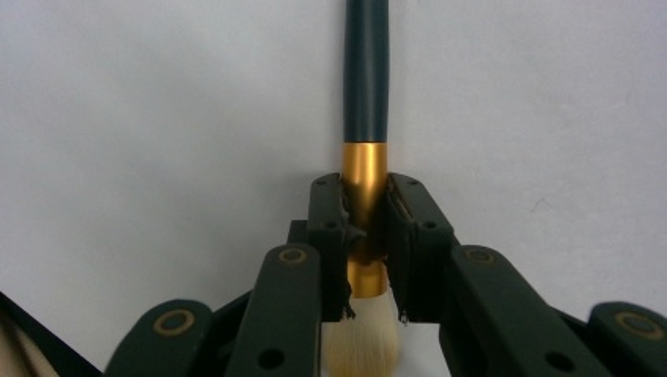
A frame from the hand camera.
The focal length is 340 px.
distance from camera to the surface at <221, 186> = 111 millimeters
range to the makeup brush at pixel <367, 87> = 81 millimeters
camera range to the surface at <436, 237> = 70 millimeters
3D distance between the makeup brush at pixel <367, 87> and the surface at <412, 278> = 45 millimeters
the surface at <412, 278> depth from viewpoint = 73 millimeters
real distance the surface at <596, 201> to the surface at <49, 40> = 179 millimeters
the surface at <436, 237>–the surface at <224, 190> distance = 71 millimeters
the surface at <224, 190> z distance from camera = 112 millimeters
